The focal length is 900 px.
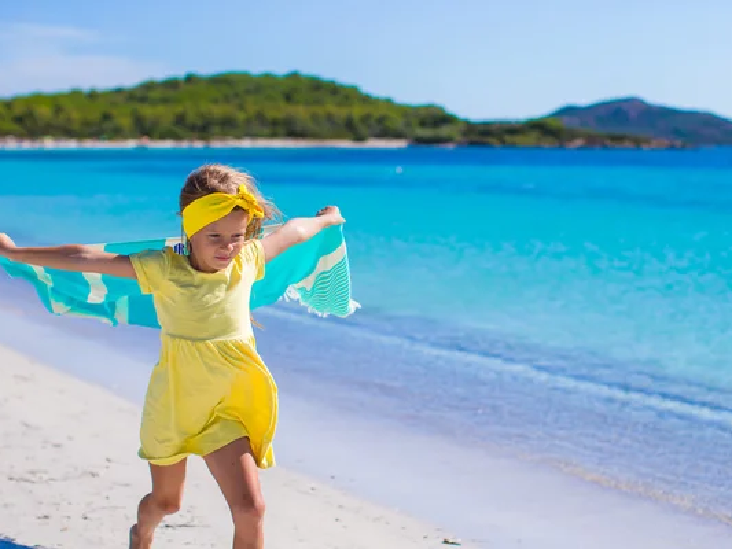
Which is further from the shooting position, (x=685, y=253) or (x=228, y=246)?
(x=685, y=253)

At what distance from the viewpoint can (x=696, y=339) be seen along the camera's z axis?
951 centimetres

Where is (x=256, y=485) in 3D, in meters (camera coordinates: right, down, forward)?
(-0.34, 0.66, 2.80)

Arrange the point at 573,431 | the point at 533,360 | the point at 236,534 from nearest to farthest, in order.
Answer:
the point at 236,534
the point at 573,431
the point at 533,360

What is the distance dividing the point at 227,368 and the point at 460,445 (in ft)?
9.80

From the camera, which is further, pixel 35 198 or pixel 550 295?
pixel 35 198

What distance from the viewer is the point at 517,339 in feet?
30.2

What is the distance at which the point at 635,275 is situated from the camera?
48.0 feet

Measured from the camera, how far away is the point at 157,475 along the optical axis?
3.06 metres

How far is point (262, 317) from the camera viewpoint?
9803 millimetres

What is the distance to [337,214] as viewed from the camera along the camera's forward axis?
3819 mm

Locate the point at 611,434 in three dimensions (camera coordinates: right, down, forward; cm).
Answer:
(165, 108, 606)

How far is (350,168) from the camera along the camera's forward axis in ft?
262

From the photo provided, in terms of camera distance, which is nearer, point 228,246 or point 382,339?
point 228,246

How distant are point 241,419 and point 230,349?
0.77ft

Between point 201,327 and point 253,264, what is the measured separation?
34 cm

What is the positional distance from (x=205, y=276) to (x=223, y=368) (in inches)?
12.1

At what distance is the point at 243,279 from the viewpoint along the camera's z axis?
3074 millimetres

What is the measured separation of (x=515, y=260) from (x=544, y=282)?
2.76 m

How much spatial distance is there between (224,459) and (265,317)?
23.1ft

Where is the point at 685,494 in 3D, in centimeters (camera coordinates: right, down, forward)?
(176, 121, 497)

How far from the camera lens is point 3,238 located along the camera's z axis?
2.98 m

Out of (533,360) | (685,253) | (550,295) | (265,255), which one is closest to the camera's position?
(265,255)
